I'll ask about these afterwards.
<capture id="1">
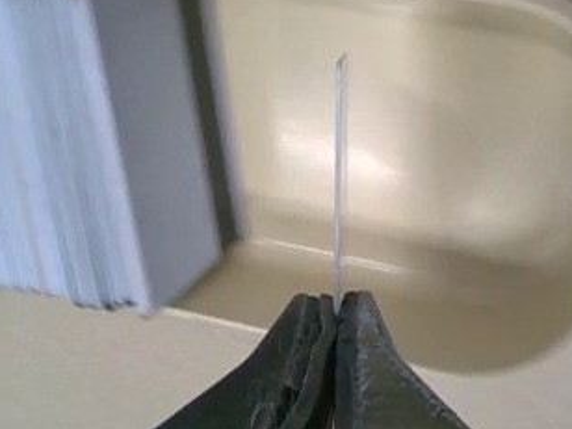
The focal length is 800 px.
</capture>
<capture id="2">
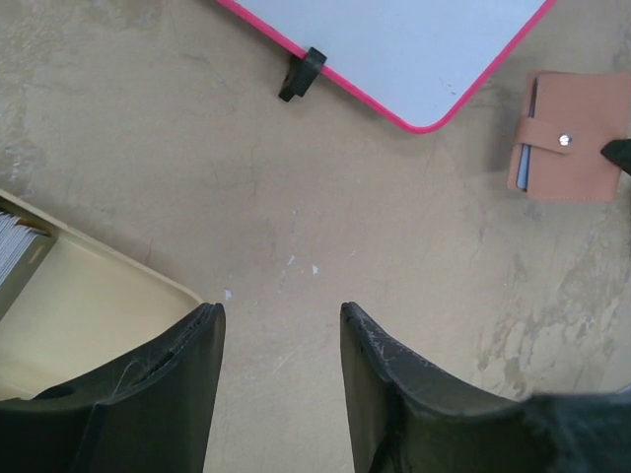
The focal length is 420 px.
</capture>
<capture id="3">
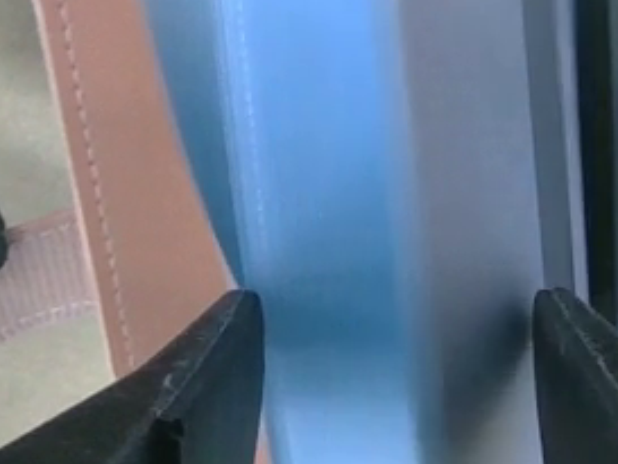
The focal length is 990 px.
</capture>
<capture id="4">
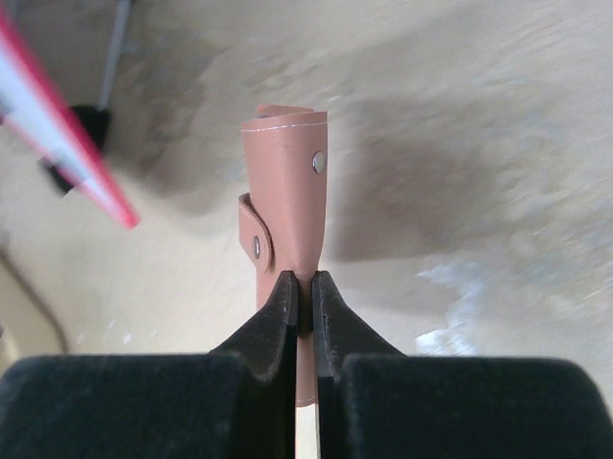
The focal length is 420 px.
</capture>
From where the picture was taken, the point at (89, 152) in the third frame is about 145 mm away.
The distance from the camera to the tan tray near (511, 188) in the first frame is 227 mm.
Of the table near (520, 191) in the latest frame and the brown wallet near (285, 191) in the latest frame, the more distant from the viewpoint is the table.
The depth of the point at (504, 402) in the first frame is 260 mm.
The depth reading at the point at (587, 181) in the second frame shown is 360 mm.
